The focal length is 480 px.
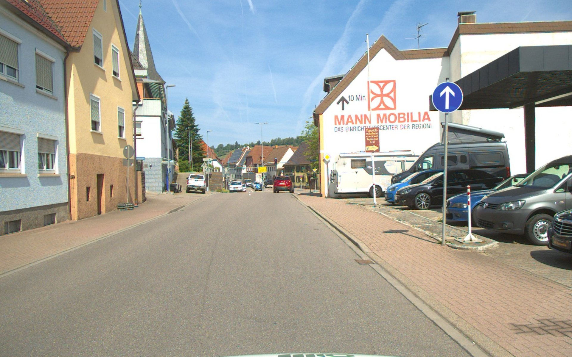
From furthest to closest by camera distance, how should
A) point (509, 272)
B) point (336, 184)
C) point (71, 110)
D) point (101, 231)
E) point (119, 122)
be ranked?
1. point (336, 184)
2. point (119, 122)
3. point (71, 110)
4. point (101, 231)
5. point (509, 272)

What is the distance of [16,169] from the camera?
1448cm

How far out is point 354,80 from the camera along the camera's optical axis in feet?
111

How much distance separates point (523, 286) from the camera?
6.46 metres

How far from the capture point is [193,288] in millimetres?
6669

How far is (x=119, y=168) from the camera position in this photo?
22.9m

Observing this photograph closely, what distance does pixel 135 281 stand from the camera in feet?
23.5

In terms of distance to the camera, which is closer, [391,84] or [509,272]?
[509,272]

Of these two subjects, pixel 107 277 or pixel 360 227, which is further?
pixel 360 227

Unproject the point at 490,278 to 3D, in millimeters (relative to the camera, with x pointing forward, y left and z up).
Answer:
(6970, -2894, -1423)

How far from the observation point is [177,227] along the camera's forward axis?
49.7 feet

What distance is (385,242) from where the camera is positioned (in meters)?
10.8

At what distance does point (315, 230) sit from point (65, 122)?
34.0 ft

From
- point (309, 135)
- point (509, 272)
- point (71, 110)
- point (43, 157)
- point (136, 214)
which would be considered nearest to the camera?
point (509, 272)

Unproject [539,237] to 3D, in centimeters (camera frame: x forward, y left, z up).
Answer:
(845, -436, -104)

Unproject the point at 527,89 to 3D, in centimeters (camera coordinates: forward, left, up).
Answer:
(1694, -833, 289)

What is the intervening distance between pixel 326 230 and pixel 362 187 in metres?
16.5

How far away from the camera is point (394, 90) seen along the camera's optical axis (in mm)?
32988

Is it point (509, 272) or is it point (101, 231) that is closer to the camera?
point (509, 272)

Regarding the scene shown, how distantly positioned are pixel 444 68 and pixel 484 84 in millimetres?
19410

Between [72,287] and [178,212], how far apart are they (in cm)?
1527

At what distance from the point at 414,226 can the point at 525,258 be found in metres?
4.11

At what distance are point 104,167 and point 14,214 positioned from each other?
7083 millimetres
